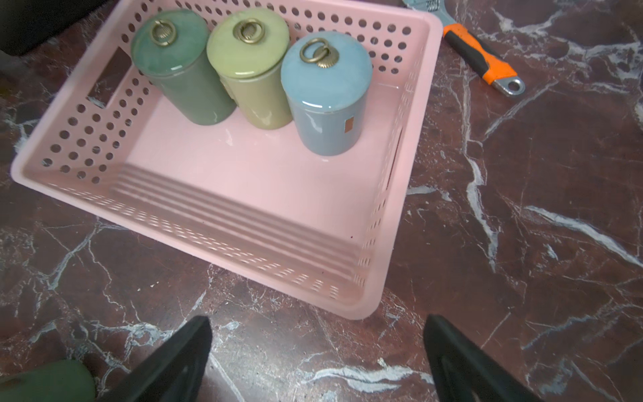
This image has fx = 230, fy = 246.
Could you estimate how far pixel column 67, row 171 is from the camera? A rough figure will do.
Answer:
9 inches.
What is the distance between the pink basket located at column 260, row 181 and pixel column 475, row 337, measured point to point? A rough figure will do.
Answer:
10 inches.
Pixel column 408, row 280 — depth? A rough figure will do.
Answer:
9 inches.
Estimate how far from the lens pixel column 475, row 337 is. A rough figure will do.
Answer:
8 inches.
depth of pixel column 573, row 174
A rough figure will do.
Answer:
9 inches.
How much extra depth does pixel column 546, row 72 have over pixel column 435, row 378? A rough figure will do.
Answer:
7 inches.
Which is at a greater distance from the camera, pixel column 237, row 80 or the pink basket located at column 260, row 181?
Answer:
The pink basket located at column 260, row 181.
